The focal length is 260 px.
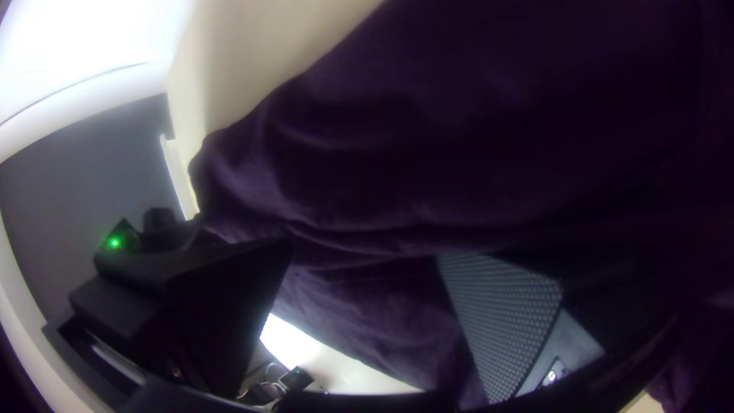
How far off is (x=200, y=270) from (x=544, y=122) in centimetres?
10.1

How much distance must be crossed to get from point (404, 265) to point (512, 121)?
73 millimetres

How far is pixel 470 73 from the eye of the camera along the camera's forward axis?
0.232 ft

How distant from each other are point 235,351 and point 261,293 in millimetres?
27

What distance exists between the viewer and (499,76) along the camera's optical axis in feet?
0.21

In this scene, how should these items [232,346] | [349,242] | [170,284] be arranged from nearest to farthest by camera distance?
1. [170,284]
2. [232,346]
3. [349,242]

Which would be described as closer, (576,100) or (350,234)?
(576,100)

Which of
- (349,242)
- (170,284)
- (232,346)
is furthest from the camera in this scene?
(349,242)

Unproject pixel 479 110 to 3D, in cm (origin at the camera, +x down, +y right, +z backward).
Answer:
(-2.0, 3.4, -7.3)

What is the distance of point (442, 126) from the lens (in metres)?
0.08

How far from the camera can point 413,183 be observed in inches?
3.50

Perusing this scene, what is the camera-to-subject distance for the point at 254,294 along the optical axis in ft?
0.27

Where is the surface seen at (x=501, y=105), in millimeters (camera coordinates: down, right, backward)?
(-21, 40, -68)

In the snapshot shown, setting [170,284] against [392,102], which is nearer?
[170,284]

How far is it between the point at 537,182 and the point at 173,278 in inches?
3.83

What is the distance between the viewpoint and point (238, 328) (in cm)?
6.7

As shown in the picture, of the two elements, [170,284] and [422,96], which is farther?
[422,96]

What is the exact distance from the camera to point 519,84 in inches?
2.49

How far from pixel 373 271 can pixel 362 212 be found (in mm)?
34

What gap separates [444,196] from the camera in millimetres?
82

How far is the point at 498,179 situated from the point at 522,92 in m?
0.03

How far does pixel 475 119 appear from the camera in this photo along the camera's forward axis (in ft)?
0.24

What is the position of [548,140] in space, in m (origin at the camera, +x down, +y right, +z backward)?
(-0.010, 0.052, -0.062)
